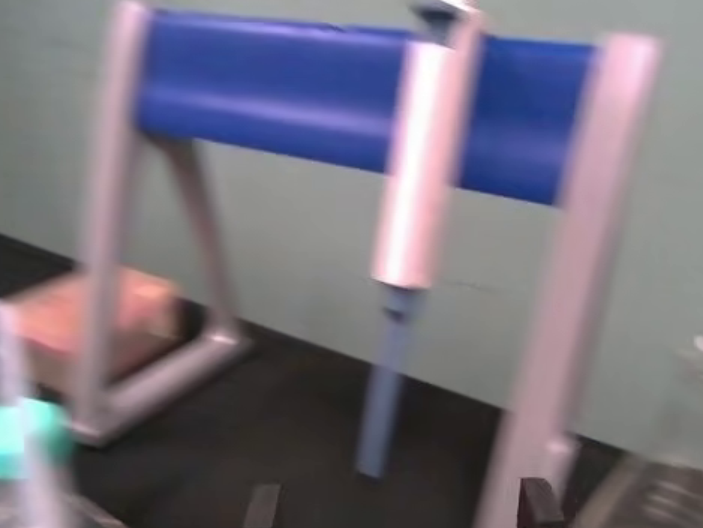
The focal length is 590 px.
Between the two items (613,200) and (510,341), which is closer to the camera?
(613,200)

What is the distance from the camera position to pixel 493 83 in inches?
10.44

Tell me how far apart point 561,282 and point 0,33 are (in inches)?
45.53

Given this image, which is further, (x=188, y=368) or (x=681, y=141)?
(x=681, y=141)

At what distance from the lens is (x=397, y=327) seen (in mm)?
272

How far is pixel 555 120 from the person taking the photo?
0.255 meters

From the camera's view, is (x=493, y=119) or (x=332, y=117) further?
(x=332, y=117)

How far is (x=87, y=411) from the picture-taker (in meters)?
0.387

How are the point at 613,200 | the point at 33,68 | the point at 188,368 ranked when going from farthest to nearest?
the point at 33,68 → the point at 188,368 → the point at 613,200

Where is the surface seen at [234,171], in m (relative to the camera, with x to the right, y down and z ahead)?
(-0.171, -0.134, 0.876)

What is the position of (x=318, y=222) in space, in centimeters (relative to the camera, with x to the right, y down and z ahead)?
(-4.5, -5.6, 82.5)

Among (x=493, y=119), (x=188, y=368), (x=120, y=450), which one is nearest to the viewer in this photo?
(x=493, y=119)

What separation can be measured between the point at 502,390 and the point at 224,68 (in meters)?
0.570

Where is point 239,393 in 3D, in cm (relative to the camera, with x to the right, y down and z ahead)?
(-8.9, 10.3, 46.3)

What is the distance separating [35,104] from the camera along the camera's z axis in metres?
1.082

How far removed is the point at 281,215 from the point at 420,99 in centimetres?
62.2

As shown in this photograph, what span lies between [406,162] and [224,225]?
2.318ft

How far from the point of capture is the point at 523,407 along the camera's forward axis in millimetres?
261

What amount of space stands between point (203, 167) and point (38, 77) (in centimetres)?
80.8

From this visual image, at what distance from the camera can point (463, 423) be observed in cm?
43.5

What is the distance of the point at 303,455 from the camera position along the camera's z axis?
0.400 m

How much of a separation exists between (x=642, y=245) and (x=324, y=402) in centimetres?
37.9

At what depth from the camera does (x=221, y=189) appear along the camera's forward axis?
90.1 centimetres
